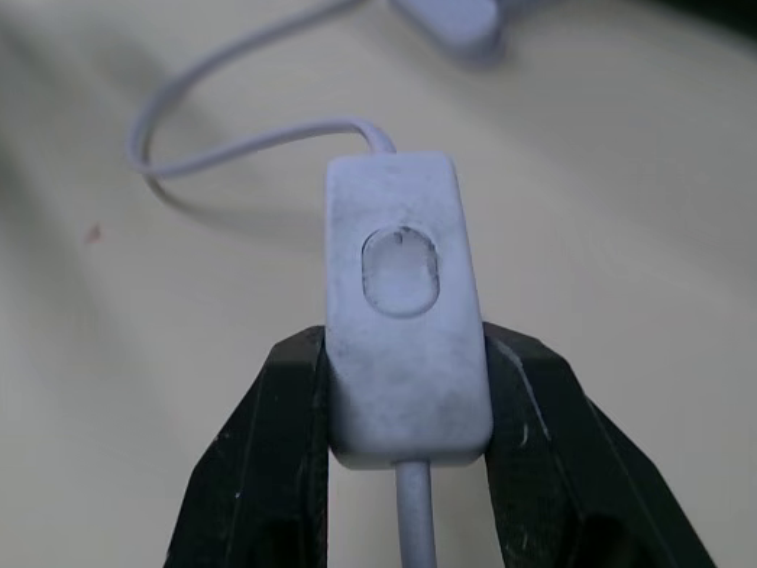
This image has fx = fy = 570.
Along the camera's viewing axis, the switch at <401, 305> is 3.4 in out.
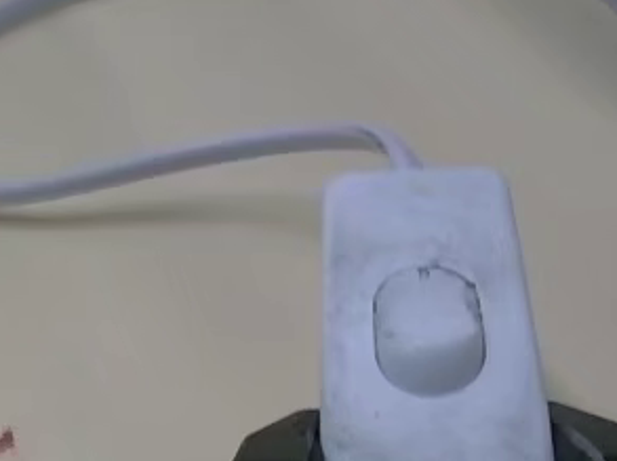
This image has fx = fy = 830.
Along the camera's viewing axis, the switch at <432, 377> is 3.4 in out.
